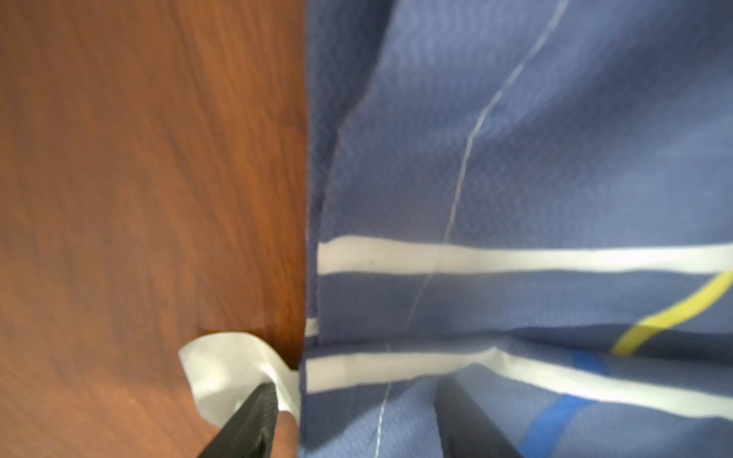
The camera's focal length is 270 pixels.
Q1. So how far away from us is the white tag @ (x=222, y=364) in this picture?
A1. ~0.086 meters

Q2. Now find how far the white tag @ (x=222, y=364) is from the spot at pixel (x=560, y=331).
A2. ~0.111 meters

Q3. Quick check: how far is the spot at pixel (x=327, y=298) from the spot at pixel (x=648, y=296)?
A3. ~0.097 meters

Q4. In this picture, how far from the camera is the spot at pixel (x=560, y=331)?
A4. ~0.087 meters

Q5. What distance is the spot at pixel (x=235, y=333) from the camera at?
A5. ~0.082 meters

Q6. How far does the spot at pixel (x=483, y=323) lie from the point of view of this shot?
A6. ~0.083 meters

